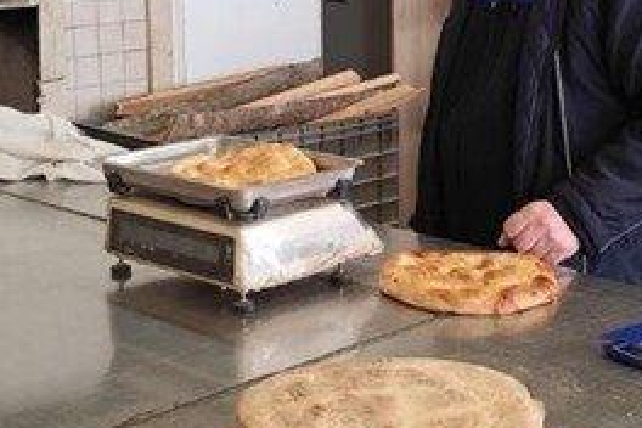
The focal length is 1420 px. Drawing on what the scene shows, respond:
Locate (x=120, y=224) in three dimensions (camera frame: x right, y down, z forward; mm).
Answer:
(-289, 16, 2045)

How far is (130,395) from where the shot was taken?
1617 mm

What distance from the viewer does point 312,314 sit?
1882 mm

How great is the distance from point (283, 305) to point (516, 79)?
73cm

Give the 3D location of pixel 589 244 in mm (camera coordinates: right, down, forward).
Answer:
(430, 49, 2268)

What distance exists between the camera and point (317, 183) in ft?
6.39

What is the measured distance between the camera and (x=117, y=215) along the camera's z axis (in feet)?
6.71

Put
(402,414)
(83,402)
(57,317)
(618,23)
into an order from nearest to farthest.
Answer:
(402,414) < (83,402) < (57,317) < (618,23)

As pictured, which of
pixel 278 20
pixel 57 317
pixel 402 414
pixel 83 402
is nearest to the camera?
pixel 402 414

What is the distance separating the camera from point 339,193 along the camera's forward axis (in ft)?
6.58

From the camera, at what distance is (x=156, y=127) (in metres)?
3.84

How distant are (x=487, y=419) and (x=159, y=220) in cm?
77

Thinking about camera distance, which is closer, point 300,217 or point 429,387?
point 429,387

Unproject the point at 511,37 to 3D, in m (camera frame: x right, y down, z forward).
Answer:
(0.33, -0.31, 2.46)

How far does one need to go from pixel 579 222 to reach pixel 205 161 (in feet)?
2.06

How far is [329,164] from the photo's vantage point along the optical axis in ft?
6.61

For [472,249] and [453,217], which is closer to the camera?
[472,249]

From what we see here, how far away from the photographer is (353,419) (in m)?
1.34

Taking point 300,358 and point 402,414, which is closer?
point 402,414

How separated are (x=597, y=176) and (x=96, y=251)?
31.9 inches

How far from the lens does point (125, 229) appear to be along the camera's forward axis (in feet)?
6.68

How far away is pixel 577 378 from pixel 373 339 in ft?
0.89

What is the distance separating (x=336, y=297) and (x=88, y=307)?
342mm
